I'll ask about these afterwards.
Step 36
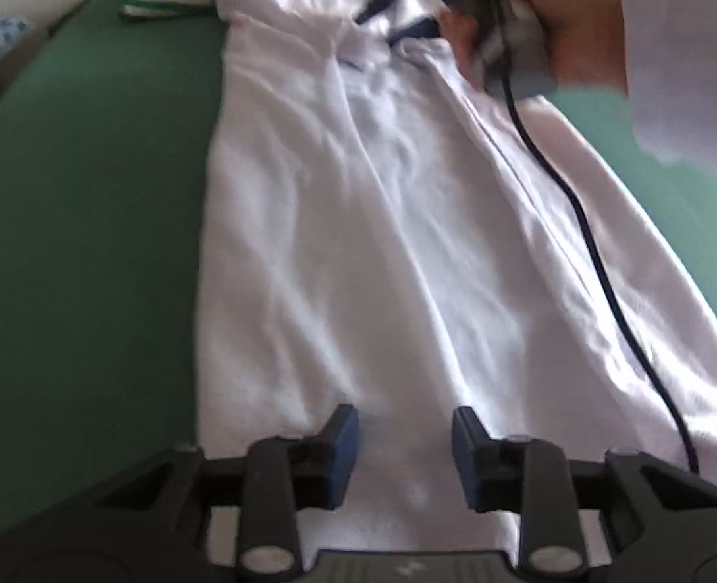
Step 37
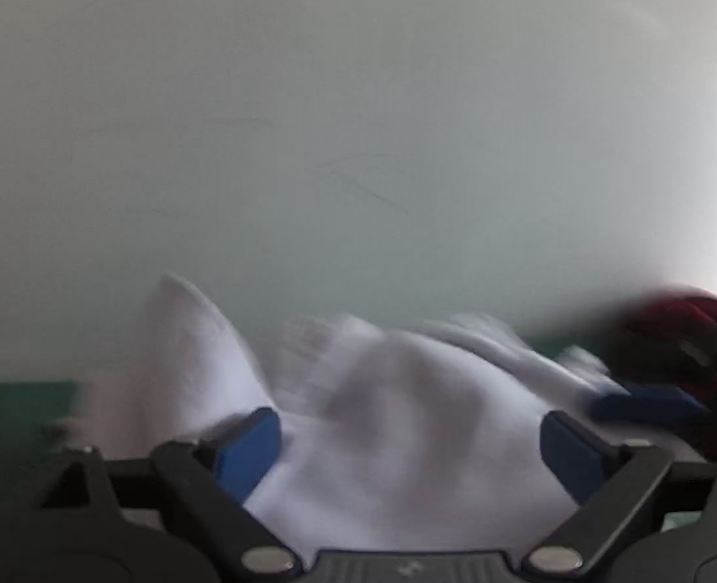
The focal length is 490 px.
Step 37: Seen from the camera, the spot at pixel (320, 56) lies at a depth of 28.3 centimeters.
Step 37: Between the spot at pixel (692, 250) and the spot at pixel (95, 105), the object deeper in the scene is the spot at pixel (692, 250).
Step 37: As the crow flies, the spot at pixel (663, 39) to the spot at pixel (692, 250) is 34.9 centimeters.
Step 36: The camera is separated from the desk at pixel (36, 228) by 23.4 centimeters.
